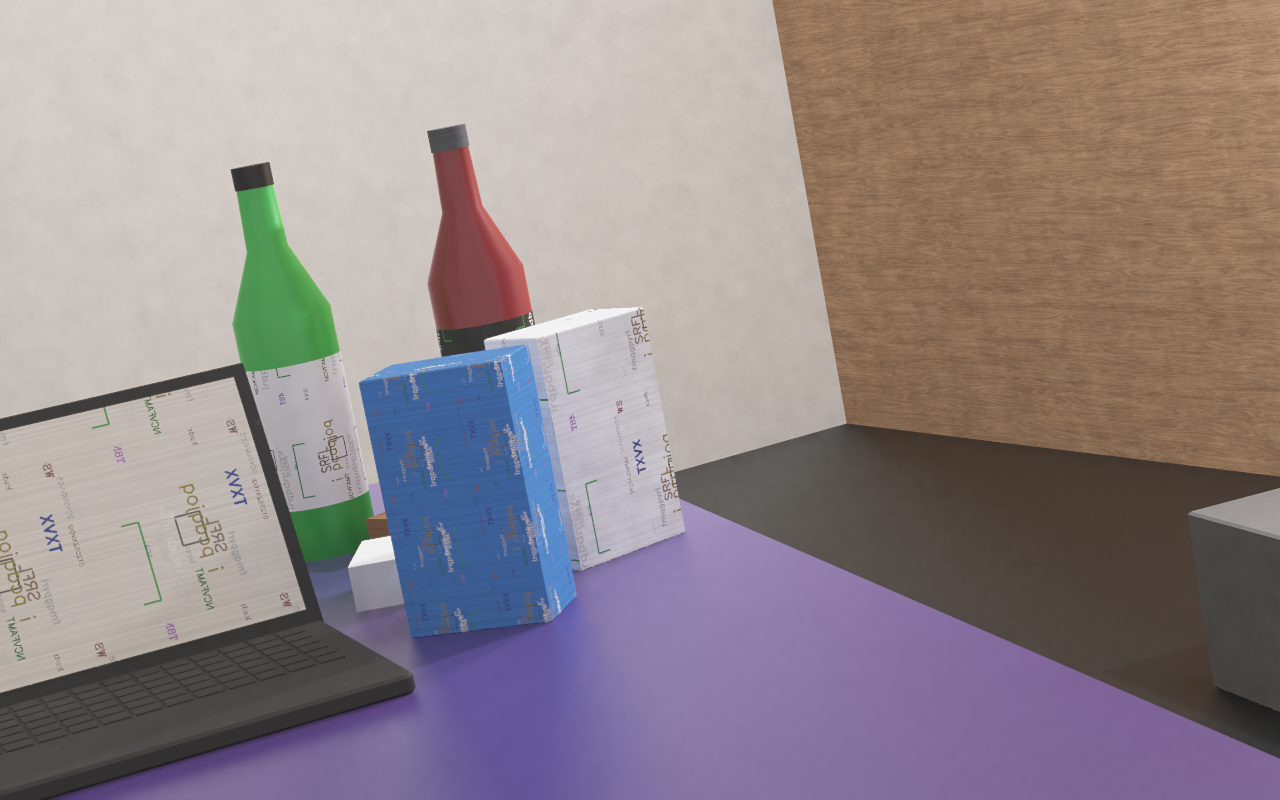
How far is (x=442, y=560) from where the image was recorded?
1.52 m

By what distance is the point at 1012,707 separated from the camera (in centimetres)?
116.5

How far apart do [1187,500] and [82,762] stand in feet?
11.59

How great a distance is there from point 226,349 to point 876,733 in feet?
14.13

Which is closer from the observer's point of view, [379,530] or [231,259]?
[379,530]

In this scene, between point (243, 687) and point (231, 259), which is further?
point (231, 259)

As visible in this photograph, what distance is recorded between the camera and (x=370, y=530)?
5.963 ft

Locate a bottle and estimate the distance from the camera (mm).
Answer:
(298, 379), 1817 mm

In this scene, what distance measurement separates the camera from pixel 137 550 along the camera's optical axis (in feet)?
5.11

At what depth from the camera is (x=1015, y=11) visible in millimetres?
5049

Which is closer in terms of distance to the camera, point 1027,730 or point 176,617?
point 1027,730

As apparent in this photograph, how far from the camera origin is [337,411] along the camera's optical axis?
1835 millimetres

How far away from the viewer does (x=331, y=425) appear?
6.006 feet

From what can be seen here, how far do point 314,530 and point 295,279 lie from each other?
0.19 metres

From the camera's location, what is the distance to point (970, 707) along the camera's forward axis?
3.861 ft

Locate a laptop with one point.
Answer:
[156, 590]

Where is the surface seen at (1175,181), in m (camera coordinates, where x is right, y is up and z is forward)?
(1.045, 0.426, 4.722)

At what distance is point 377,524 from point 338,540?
44 millimetres

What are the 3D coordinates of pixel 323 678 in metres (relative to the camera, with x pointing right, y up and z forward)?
(-0.186, -0.164, 1.424)
